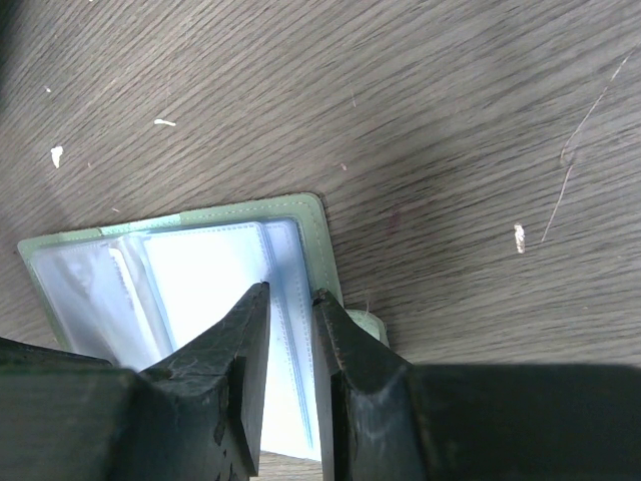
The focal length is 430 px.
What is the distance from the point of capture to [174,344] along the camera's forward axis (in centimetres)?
18.3

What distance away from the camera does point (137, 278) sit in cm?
17.7

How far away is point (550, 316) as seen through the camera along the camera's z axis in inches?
4.95

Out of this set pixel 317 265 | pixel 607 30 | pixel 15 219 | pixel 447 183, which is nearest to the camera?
pixel 607 30

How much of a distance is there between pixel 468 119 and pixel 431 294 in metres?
0.053

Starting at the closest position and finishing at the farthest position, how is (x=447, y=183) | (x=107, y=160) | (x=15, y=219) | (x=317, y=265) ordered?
(x=447, y=183)
(x=317, y=265)
(x=107, y=160)
(x=15, y=219)

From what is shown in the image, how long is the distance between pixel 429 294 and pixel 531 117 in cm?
5.8

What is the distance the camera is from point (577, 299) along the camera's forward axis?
0.398ft

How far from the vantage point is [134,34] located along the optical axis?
0.149 metres

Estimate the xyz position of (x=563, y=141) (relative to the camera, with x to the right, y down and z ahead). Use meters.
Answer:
(0.061, -0.025, 0.111)

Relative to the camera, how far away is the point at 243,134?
14.5cm

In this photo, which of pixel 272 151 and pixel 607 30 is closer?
pixel 607 30

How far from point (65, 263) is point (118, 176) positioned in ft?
0.176

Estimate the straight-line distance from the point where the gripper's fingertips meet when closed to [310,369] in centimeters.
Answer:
2.9

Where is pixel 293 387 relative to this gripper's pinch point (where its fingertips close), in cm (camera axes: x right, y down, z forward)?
(0.1, 3.5, 1.4)

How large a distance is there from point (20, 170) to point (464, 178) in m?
0.196

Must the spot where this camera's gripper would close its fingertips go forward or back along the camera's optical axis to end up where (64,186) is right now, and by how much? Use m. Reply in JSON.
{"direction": "forward", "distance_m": 0.038}

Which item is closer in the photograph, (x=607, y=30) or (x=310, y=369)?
(x=607, y=30)

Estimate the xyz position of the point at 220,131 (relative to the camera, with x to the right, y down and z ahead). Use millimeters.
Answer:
(-34, -37, 148)

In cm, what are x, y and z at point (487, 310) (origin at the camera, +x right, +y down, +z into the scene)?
(5.0, 2.1, 13.2)

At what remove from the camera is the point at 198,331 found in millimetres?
176

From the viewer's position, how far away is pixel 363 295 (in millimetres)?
147

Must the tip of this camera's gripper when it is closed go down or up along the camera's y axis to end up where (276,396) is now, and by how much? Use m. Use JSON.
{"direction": "down", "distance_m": 0.041}

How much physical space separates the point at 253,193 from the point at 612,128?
0.339 feet

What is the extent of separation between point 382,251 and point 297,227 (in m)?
0.029

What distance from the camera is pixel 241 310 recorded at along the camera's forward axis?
116 mm

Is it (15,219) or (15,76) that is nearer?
(15,76)
